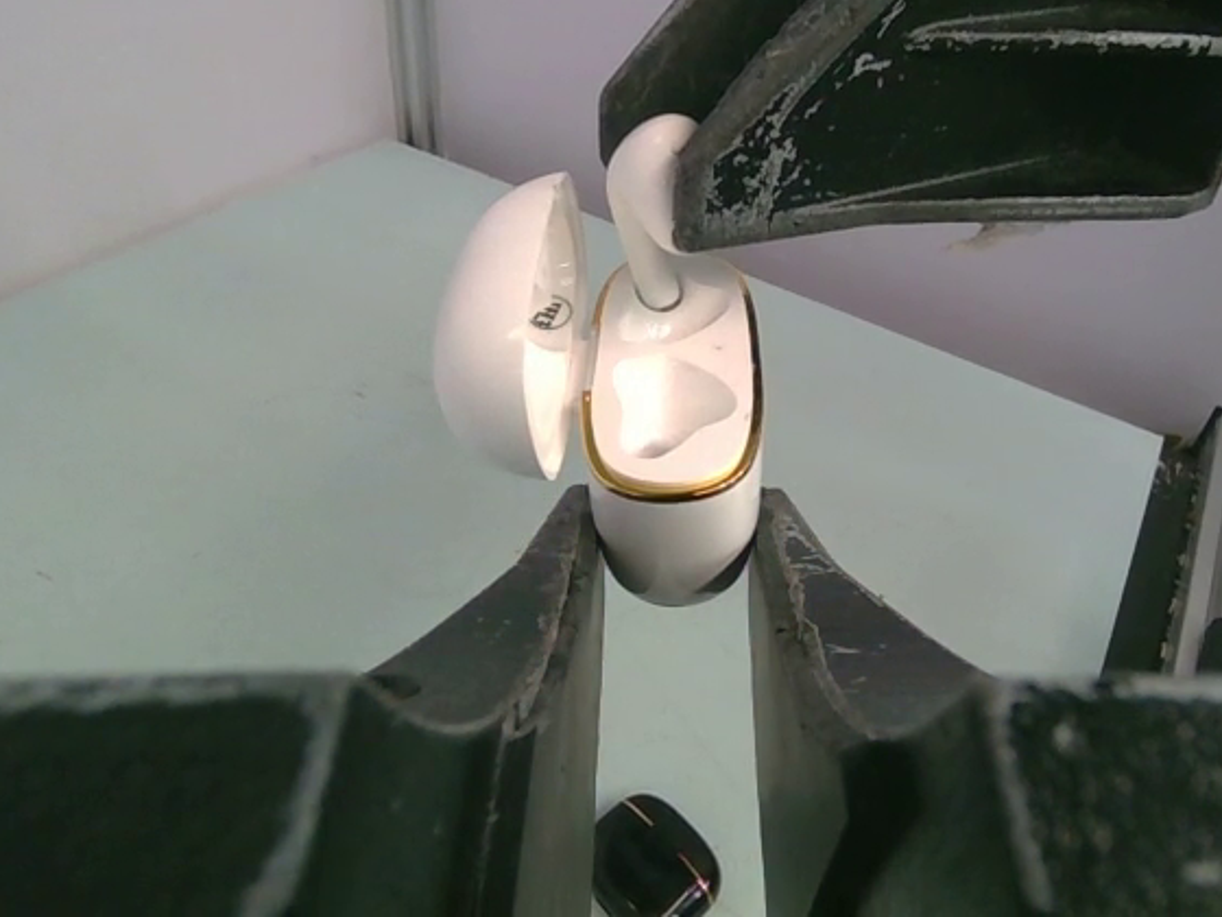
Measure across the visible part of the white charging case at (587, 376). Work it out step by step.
True size ≈ 4.3 cm
Edge pixels: (445, 299), (761, 472)
Size in the image = √((761 - 445)² + (472 - 299)²) = 360 px
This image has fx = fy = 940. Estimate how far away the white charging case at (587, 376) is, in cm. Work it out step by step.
Depth = focal length × true size / size in the image = 940 × 4.3 / 360 = 11.2 cm
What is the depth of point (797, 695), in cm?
8.0
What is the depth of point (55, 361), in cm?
57.8
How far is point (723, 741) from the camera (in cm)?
42.3
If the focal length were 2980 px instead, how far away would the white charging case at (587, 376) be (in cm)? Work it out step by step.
Depth = focal length × true size / size in the image = 2980 × 4.3 / 360 = 35.6 cm
